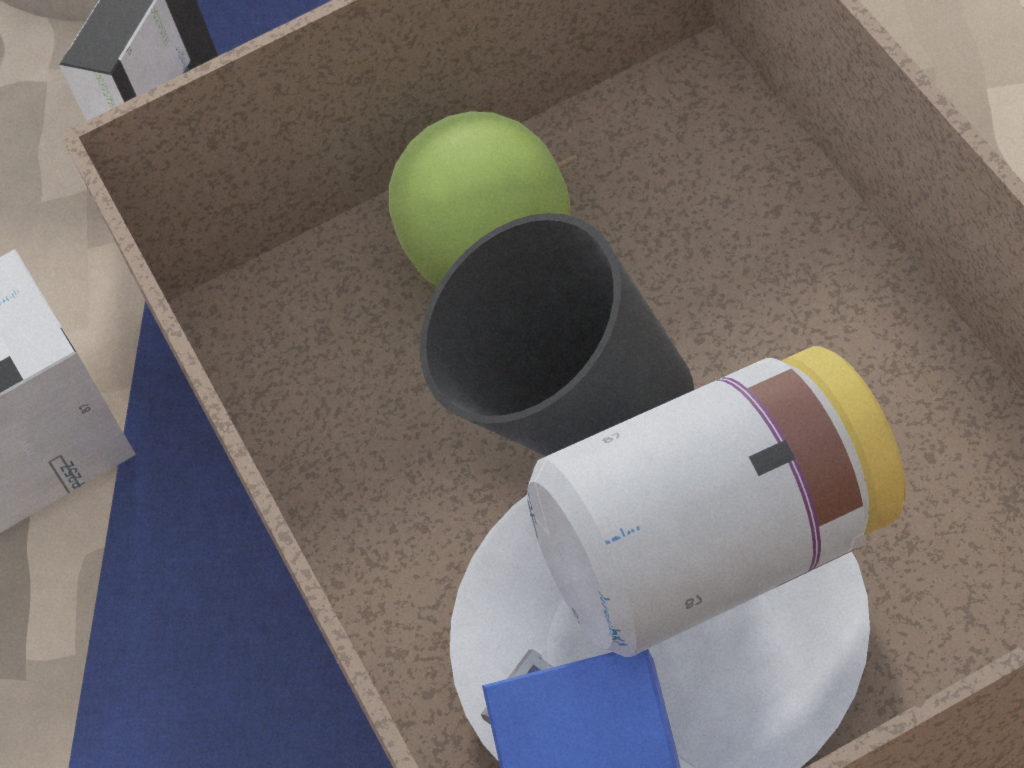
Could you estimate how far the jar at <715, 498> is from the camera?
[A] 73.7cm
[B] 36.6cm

A

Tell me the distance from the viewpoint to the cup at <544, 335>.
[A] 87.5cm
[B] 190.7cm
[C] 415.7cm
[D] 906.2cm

A

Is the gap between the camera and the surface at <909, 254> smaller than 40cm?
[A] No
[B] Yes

A

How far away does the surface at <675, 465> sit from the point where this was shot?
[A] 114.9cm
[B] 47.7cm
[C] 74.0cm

C

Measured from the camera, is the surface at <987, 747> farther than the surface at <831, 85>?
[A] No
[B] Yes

A

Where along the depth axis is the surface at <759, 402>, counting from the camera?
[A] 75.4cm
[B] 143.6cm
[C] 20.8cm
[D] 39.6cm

A

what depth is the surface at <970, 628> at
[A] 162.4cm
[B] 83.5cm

B

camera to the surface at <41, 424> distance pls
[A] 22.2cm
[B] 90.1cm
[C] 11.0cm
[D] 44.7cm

B

